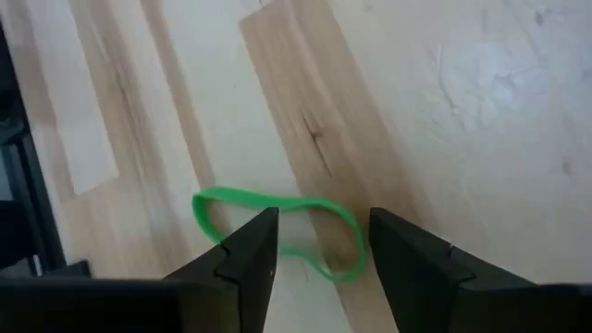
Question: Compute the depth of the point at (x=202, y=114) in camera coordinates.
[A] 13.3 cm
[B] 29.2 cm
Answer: A

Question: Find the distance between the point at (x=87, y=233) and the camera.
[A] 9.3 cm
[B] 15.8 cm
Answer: B

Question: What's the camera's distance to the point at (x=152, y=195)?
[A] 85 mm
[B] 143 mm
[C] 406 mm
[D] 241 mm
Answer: B

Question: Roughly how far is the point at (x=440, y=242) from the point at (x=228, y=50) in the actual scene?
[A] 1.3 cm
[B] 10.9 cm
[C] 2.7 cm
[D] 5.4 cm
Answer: B

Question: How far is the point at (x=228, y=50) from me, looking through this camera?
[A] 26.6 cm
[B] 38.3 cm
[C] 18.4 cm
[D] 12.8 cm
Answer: D

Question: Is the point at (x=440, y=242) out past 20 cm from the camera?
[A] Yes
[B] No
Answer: B

